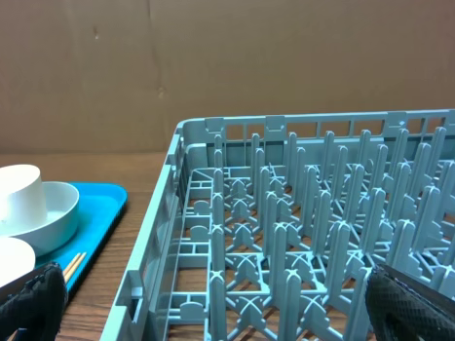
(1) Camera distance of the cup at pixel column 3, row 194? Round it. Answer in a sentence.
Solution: The depth is 34 centimeters.
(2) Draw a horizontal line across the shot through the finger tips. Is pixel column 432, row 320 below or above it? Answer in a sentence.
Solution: In the shot, pixel column 432, row 320 is below the finger tips.
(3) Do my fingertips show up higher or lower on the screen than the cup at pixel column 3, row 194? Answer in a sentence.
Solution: The fingertips are lower in the image.
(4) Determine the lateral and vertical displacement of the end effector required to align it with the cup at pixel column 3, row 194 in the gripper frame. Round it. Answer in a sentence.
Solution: You'd move 23 centimeters left and 10 centimeters down.
